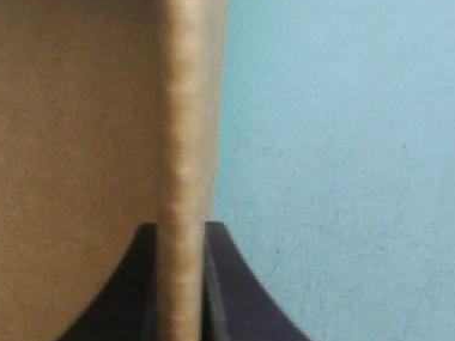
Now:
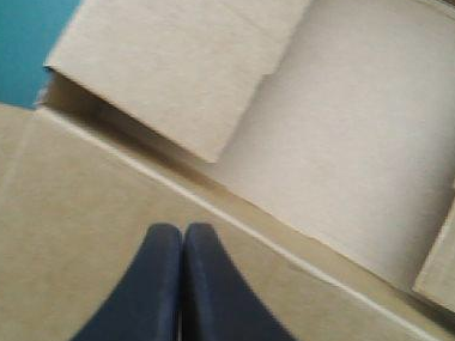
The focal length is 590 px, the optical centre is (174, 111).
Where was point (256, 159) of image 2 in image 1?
out of view
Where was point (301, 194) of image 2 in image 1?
out of view
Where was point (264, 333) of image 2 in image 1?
on the gripper
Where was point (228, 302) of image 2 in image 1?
on the gripper
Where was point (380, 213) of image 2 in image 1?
out of view
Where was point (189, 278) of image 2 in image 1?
on the gripper
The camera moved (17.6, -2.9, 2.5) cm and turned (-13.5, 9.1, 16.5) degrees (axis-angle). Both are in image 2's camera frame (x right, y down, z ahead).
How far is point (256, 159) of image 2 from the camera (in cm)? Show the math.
In image 1: out of view, so can't triangulate
Estimated depth ≈ 36.7 cm
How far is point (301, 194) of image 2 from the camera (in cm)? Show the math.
In image 1: out of view, so can't triangulate
Estimated depth ≈ 36.0 cm
